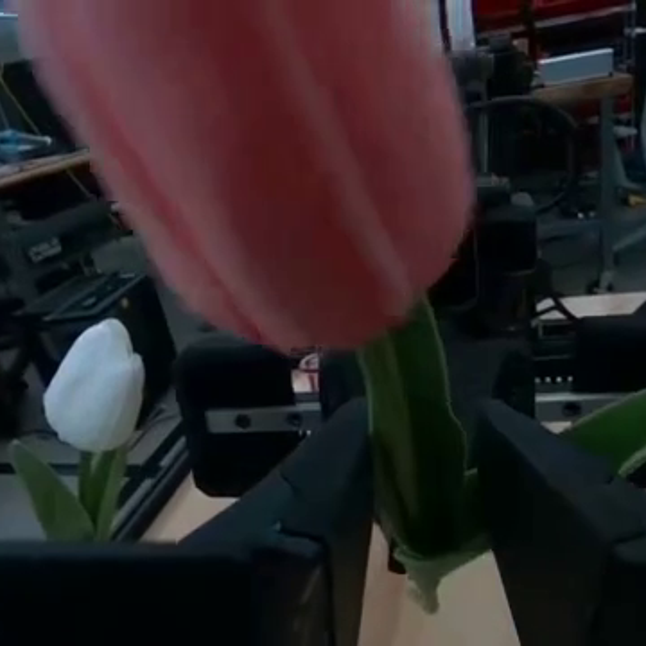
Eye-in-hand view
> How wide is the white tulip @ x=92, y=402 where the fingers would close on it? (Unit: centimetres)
3.3 cm.
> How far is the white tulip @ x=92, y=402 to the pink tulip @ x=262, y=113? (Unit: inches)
7.3 in.
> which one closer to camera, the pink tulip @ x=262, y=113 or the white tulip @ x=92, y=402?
The pink tulip.
